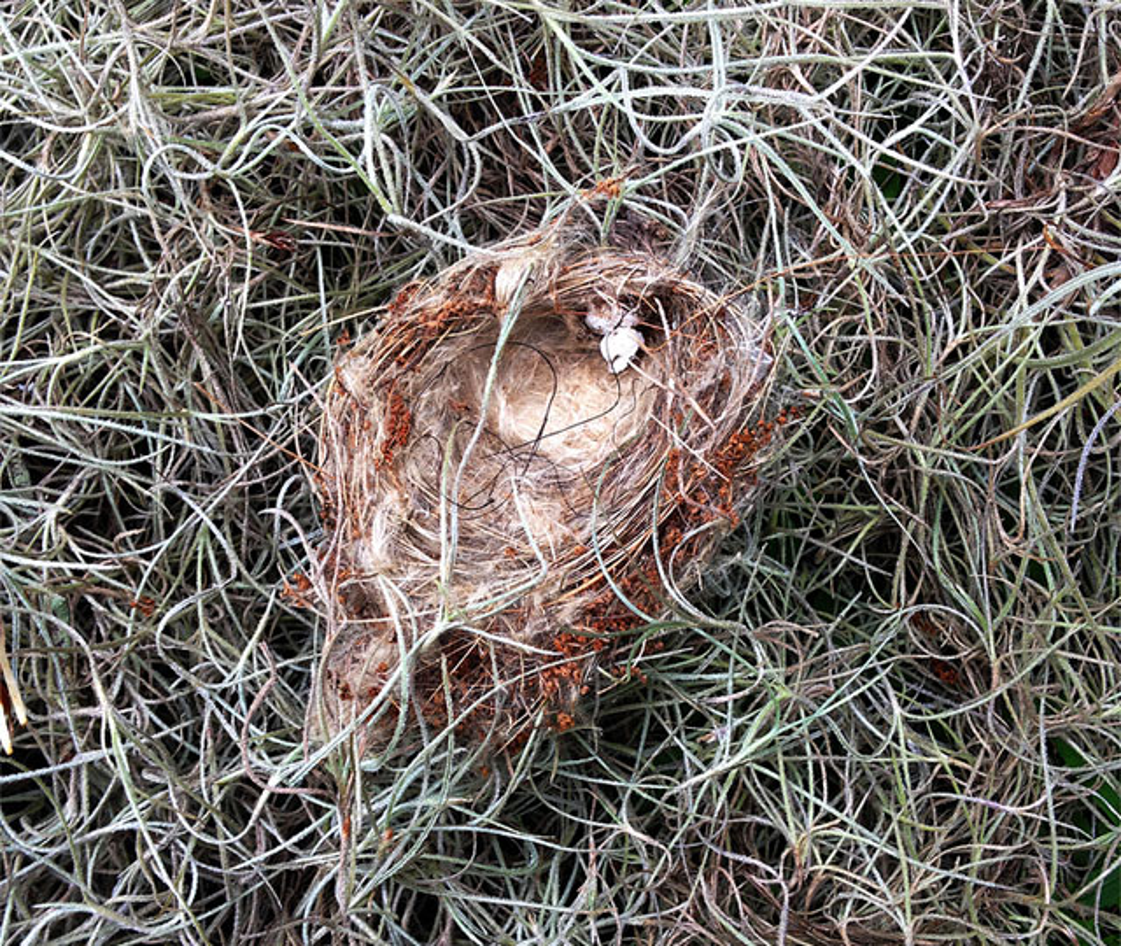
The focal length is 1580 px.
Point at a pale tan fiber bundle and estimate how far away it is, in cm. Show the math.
Pixel: (526, 480)
Edges: (333, 733), (673, 267)
Size in the image = √((673 − 333)² + (733 − 267)²) = 577 px
Physical size ≈ 10.0 cm
Depth = focal length × physical size / size in the image = 1580 × 10.0 / 577 = 27.4 cm
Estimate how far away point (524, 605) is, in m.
0.266
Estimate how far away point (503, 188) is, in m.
0.292
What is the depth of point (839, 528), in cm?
28.5
